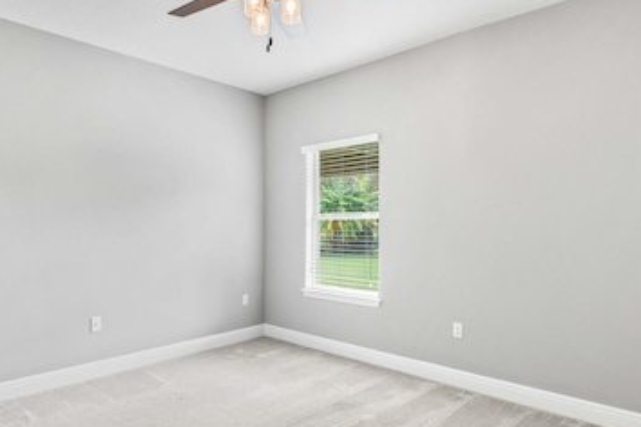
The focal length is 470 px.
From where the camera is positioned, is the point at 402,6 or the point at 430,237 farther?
the point at 430,237

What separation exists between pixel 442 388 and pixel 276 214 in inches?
96.7

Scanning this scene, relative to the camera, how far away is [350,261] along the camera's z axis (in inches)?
181

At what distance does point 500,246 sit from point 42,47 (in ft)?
12.3

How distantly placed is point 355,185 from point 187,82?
6.27ft

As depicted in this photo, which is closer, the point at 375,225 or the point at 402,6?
the point at 402,6

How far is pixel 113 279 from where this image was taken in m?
3.87

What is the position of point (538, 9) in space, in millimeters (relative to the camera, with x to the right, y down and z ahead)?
(1477, -1394, 3401)

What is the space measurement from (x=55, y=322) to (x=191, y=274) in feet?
4.25

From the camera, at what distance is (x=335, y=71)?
4556mm

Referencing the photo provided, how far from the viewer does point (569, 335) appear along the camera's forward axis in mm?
3233

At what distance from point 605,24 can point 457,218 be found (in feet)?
5.11

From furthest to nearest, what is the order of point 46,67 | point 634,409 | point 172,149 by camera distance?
point 172,149 > point 46,67 > point 634,409

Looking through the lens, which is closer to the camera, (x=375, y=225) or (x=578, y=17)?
(x=578, y=17)

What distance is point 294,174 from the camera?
497 centimetres

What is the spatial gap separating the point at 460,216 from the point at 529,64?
1170mm

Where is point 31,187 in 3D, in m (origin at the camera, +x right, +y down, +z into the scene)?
(-2.18, -0.19, 3.39)

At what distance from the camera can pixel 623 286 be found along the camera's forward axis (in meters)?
3.04

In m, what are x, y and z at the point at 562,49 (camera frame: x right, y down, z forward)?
(1.59, -1.09, 3.31)

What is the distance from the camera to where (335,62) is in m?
4.29

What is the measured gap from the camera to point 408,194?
13.4 ft

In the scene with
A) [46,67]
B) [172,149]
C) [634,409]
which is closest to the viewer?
[634,409]

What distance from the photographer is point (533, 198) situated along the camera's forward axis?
3.41 meters
